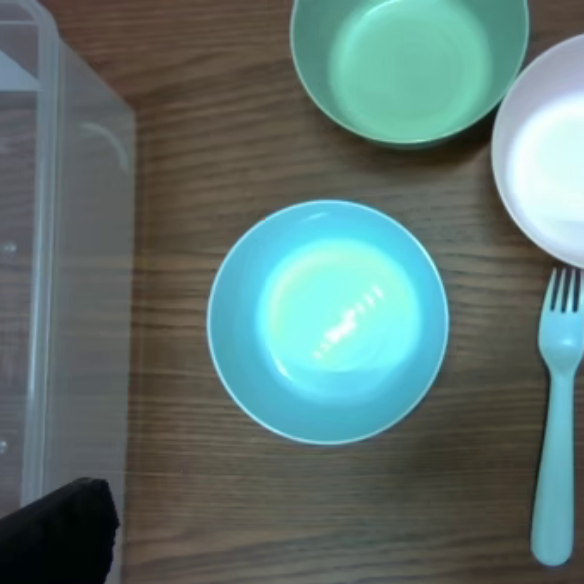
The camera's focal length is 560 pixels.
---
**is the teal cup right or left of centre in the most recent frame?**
right

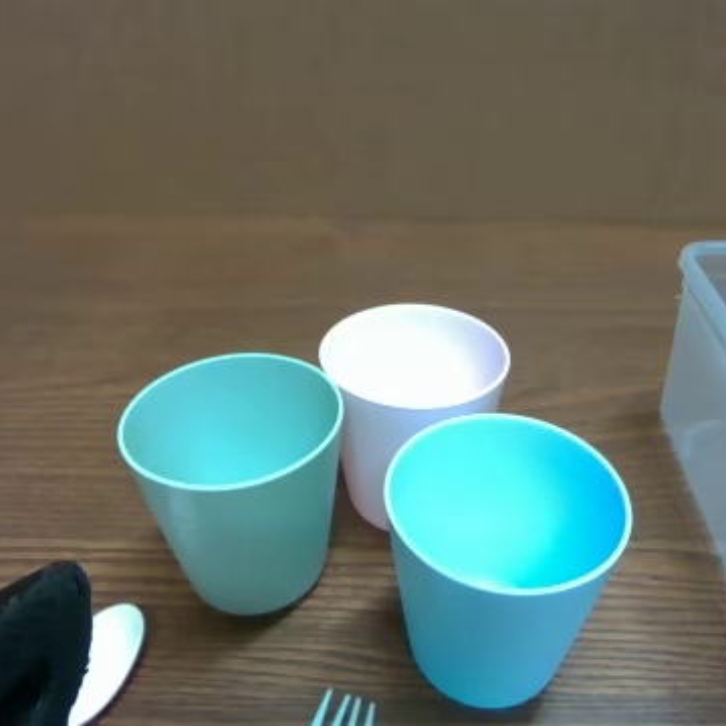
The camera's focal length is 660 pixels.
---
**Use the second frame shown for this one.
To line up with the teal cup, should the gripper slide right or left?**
left

